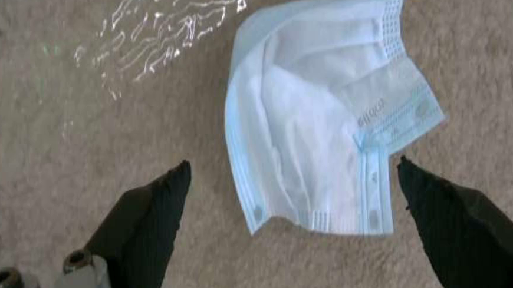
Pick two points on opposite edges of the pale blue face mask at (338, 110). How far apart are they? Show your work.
Actual size ≈ 10.9 cm
Edges: (225, 117), (439, 105)
Apparent size = √((439 − 225)² + (117 − 105)²) = 214 px
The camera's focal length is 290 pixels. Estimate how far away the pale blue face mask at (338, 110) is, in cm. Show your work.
Distance from the camera = focal length × actual size / apparent size = 290 × 10.9 / 214 = 14.8 cm
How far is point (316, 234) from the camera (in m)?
0.18
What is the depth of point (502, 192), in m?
0.18
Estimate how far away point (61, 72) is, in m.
0.16
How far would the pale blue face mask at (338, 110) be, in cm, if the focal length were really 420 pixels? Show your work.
Distance from the camera = focal length × actual size / apparent size = 420 × 10.9 / 214 = 21.4 cm
